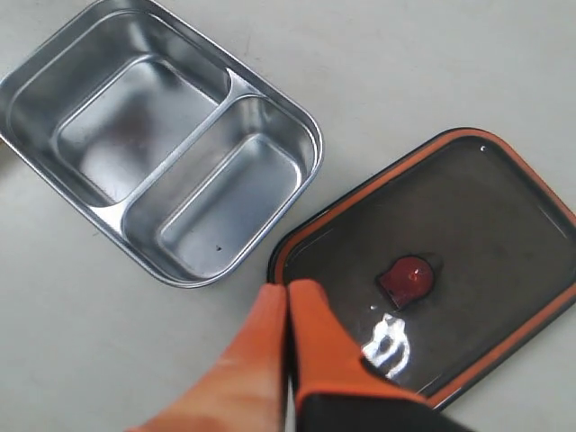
Question: What distance separates point (289, 338) from the camera?
Answer: ~9.9 centimetres

Question: What distance separates point (245, 212) from the camera?
Answer: ~35.9 centimetres

Question: What distance separates point (453, 115) from the camera?
Answer: ~38.5 centimetres

Question: What distance separates point (359, 13) from the camera?
Answer: ~42.3 centimetres

Question: What distance separates point (145, 55) from the camera?
Answer: ~40.4 centimetres

Question: What distance separates point (290, 248) from the camera?
Answer: ~34.7 centimetres

Question: If you measured straight from point (145, 55) to point (453, 115) with a ruler, what would you get?
Answer: ~27.8 centimetres

